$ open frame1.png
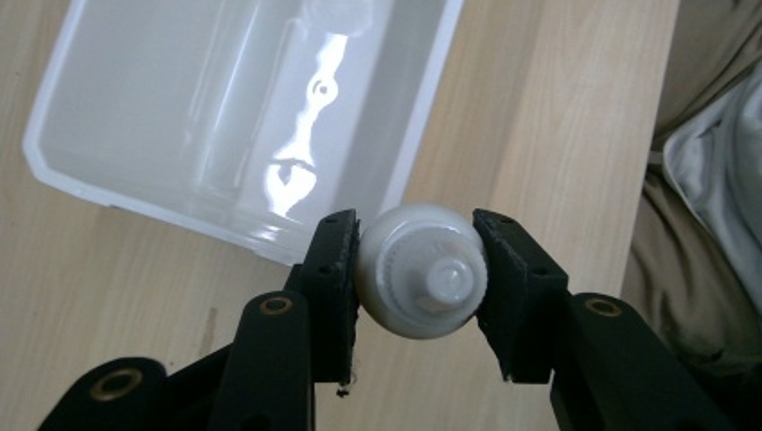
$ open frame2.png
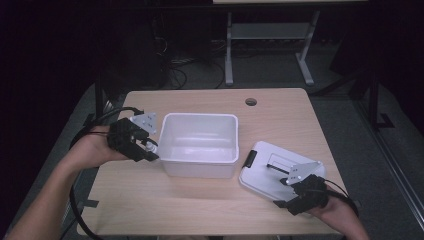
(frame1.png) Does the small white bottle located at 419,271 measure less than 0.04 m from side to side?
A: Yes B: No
A: Yes

